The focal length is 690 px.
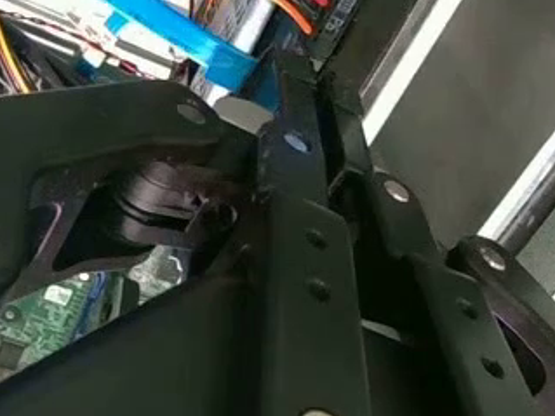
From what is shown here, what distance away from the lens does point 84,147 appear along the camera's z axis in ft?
0.292

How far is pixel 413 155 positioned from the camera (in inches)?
11.36

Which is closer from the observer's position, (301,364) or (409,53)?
(301,364)

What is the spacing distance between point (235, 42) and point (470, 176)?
0.101 meters

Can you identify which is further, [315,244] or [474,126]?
[474,126]

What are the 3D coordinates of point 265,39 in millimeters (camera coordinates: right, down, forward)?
(-3, -44, 176)

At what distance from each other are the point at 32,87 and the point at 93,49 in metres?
0.028

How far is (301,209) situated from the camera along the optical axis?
0.316ft

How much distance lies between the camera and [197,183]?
11.1cm

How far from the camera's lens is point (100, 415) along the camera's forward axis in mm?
65

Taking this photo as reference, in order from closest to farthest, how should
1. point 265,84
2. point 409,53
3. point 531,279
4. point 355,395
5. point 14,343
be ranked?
point 355,395
point 531,279
point 265,84
point 409,53
point 14,343

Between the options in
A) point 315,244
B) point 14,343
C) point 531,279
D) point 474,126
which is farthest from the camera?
point 14,343

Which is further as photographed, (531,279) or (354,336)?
(531,279)

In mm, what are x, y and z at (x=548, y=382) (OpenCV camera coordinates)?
(40, 25, 104)

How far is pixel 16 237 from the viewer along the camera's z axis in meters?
0.072

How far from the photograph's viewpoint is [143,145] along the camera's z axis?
0.319 ft

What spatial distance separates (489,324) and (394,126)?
0.756 ft

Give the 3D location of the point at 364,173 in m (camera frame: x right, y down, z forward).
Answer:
(0.016, -0.006, 0.125)

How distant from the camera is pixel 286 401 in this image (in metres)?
0.067

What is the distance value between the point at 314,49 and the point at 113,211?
0.075 m

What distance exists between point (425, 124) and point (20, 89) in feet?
0.535

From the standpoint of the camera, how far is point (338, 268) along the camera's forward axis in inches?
3.48

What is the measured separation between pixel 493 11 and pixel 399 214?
17.6 centimetres
